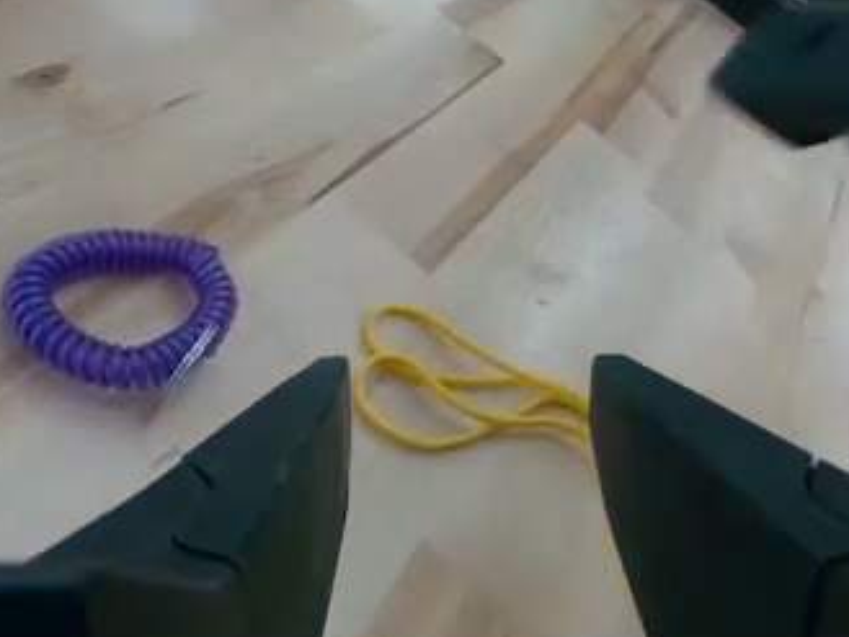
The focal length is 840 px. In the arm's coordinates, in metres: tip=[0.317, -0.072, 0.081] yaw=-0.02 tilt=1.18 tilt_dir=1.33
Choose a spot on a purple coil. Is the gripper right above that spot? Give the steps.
Purple coil: pixel (76, 256)
Where the gripper would land: (235, 631)
Error right in the picture ≈ -0.055 m
Error up in the picture ≈ 0.079 m
Picture right, in the arm's axes = (cos(yaw), sin(yaw)) = (cos(-0.02), sin(-0.02)) = (1.000, -0.020)
Picture up, in the arm's axes = (-sin(yaw), cos(yaw)) = (0.020, 1.000)
Move = error right × picture right + error up × picture up = -0.055 × (1.000, -0.020) + 0.079 × (0.020, 1.000) = (-0.053, 0.080) m
Goal = tip + move = (0.317, -0.072) + (-0.053, 0.080) = (0.264, 0.008) m
Length of the move = √((-0.053)² + 0.080²) = 0.096 m
Lined up (within 0.02 m)? 0.096 ≥ 0.02, so no
